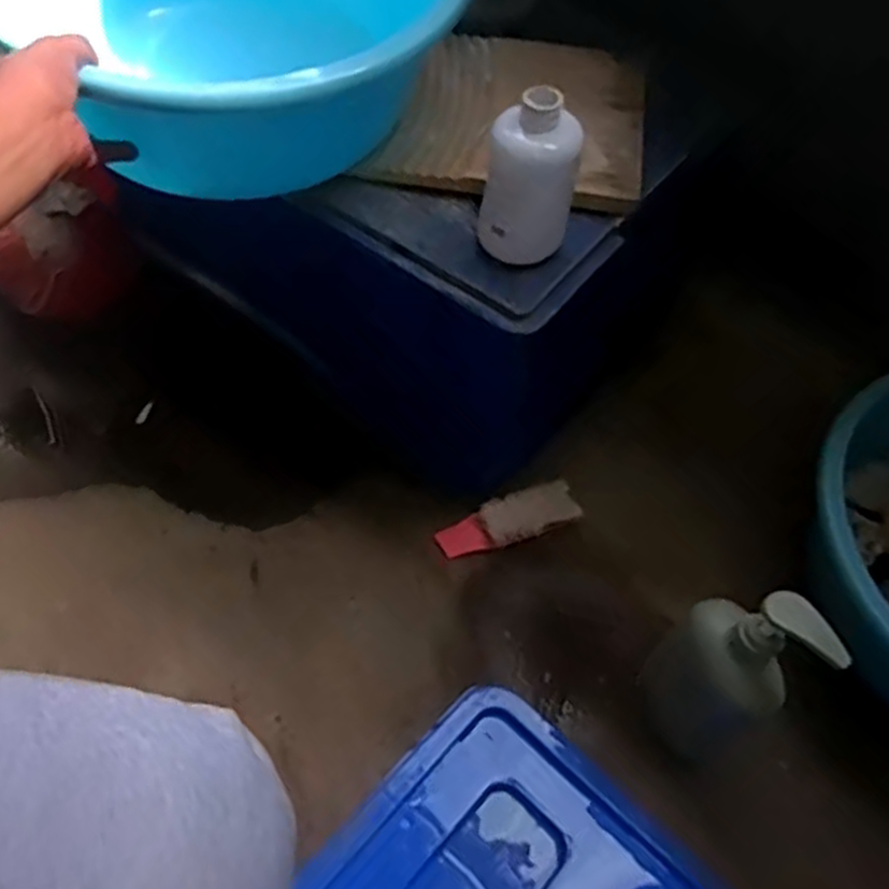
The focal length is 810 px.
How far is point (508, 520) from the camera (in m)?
0.767
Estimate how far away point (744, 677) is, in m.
0.595
